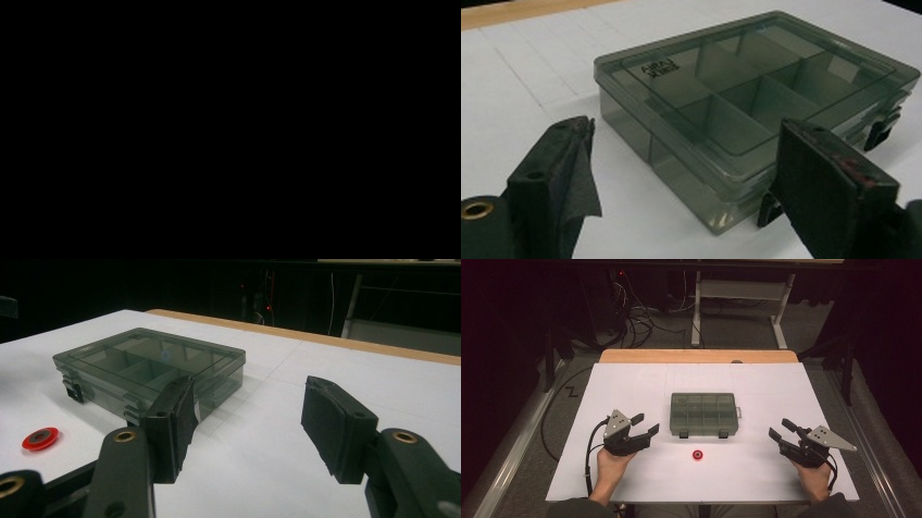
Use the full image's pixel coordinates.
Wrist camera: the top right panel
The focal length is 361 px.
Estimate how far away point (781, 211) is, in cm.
20.5
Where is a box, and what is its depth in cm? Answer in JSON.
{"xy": [760, 85], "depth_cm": 25.5}
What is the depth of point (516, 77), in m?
0.301
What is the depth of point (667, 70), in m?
0.240
